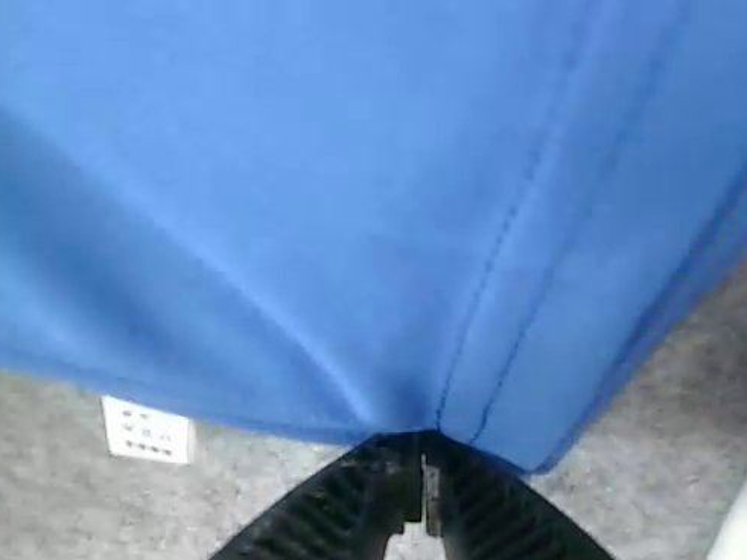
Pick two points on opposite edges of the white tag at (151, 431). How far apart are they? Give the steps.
Real size ~ 1.9 cm
Endpoints: (106, 425), (196, 438)
Apparent size = sqrt((196 - 106)**2 + (438 - 425)**2) = 91 px
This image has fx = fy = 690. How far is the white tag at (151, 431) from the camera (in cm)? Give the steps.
Distance = focal length * real size / apparent size = 690 * 1.9 / 91 = 14.4 cm
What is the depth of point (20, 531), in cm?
17.5
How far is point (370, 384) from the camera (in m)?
0.12
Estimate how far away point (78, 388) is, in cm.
13.5
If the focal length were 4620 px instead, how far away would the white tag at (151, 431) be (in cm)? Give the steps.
Distance = focal length * real size / apparent size = 4620 * 1.9 / 91 = 96.5 cm
